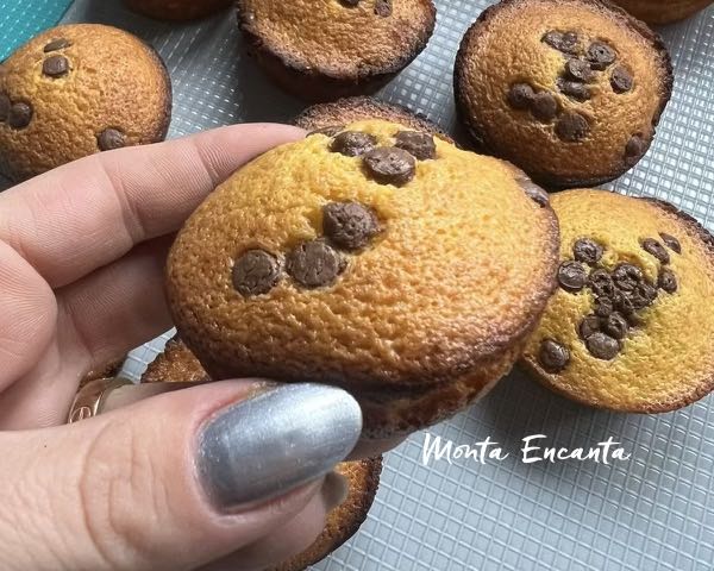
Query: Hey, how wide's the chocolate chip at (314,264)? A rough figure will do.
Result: About 1 cm, judging by the image.
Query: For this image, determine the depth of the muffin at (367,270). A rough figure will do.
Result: I'd estimate 20 cm.
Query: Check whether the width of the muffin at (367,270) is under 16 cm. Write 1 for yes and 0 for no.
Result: 1
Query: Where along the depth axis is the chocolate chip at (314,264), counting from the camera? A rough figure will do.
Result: I'd say 20 cm.
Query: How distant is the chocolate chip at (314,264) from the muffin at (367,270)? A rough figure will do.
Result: About 1 cm apart.
